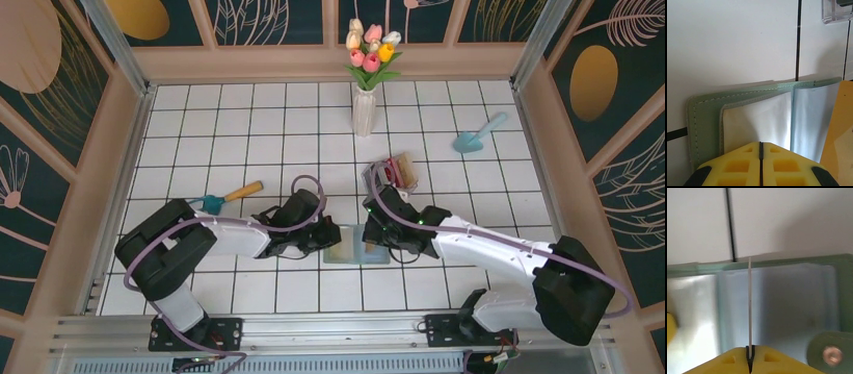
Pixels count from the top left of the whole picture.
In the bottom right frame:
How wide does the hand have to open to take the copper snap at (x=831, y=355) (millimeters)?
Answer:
10 millimeters
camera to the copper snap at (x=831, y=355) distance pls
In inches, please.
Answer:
5.1 inches
